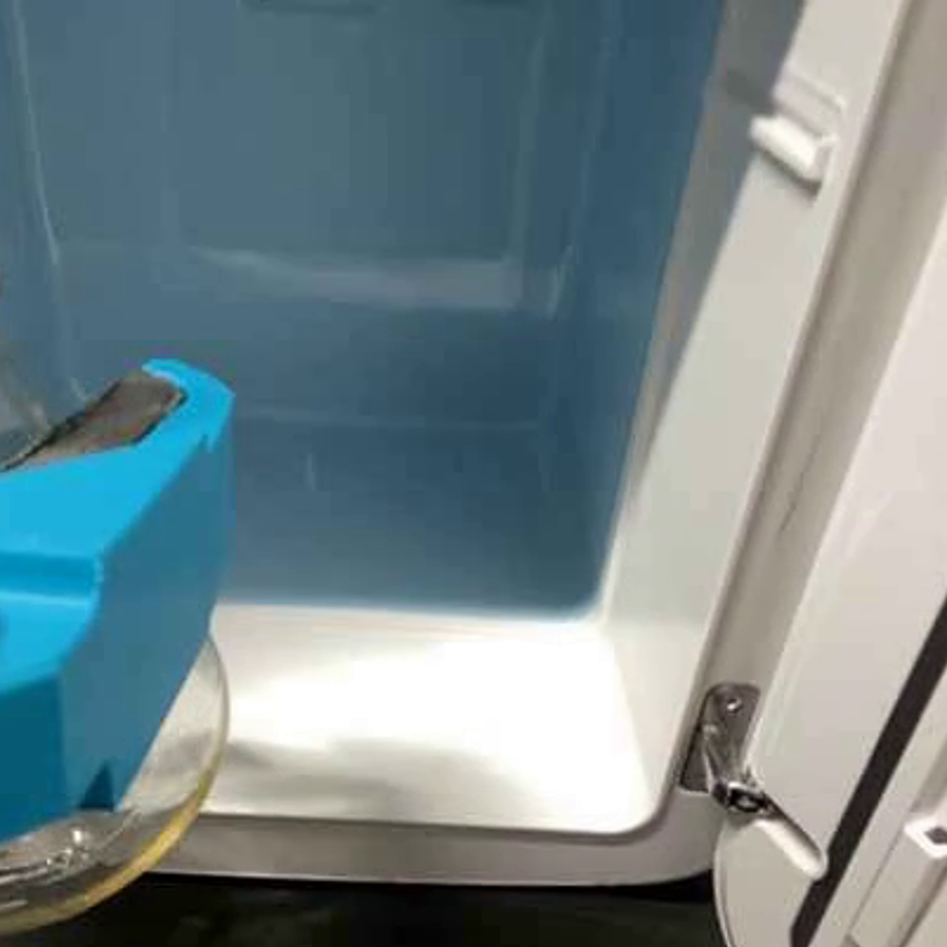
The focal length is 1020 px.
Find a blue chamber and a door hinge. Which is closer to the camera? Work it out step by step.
Blue chamber: at (390, 213), depth ≈ 36.9 cm
Door hinge: at (714, 756), depth ≈ 23.4 cm
Depths: 23.4 < 36.9
Closer: door hinge
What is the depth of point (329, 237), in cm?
37.5
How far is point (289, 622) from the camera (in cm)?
31.5
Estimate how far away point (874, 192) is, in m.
0.168
